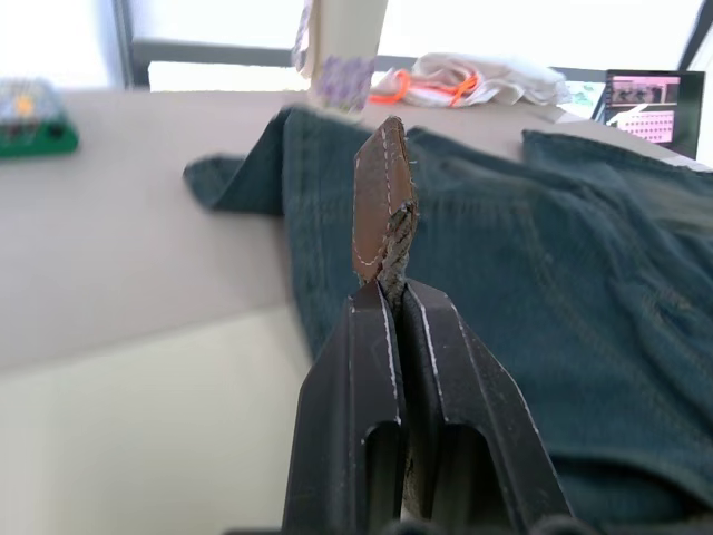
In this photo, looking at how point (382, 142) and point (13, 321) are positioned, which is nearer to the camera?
point (382, 142)

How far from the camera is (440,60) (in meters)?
0.656

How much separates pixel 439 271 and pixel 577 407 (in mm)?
96

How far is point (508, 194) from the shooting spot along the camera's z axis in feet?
0.958

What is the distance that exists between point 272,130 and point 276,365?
14.9 centimetres

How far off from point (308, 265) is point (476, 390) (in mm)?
172

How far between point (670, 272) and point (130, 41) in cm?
67.4

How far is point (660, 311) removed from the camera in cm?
26.5

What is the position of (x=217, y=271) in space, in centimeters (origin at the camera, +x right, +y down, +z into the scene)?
(-7.9, 0.2, 24.8)

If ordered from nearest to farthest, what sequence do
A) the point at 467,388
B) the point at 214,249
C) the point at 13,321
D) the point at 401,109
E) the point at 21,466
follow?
the point at 467,388
the point at 21,466
the point at 13,321
the point at 214,249
the point at 401,109

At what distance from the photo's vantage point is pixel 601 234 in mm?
312

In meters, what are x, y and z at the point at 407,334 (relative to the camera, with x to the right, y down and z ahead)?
(0.009, 0.012, 0.078)

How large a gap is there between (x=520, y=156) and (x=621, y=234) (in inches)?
7.19

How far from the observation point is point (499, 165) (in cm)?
40.0

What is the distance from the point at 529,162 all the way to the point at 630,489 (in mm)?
367

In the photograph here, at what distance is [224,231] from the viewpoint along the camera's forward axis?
0.921 ft

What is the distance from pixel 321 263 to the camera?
9.11 inches

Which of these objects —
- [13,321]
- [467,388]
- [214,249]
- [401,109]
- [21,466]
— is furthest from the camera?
[401,109]

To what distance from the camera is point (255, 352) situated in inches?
8.00

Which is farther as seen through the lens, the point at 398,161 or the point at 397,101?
the point at 397,101

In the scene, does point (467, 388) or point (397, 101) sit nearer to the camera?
point (467, 388)

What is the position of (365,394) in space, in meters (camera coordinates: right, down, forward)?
(0.001, 0.018, 0.061)

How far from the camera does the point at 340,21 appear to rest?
41.6 centimetres
